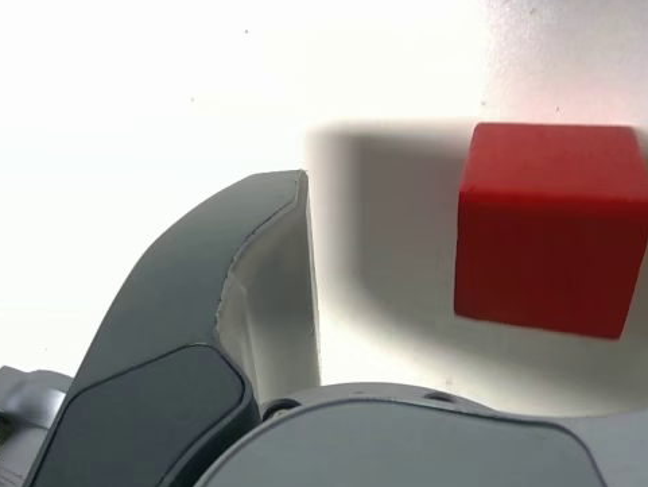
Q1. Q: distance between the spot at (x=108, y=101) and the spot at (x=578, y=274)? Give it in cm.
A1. 16.8

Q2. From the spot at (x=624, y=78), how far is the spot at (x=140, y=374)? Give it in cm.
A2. 13.3

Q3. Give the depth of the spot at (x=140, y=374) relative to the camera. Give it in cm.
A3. 7.1

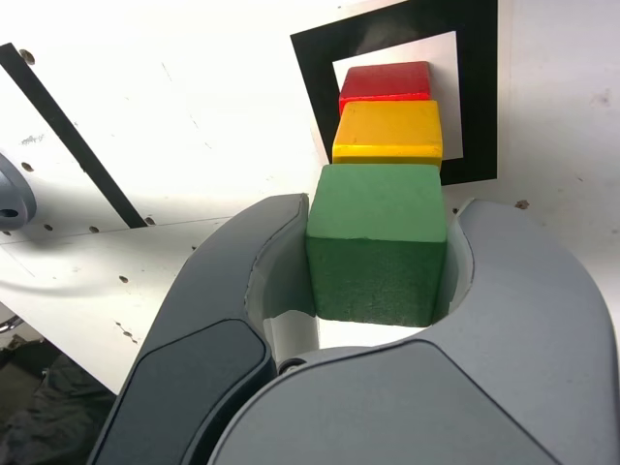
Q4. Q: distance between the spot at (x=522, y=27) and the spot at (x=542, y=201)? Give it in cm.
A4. 10.5

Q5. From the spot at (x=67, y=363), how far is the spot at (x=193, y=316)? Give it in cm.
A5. 120.8

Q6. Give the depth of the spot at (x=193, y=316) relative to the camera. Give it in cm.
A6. 7.7

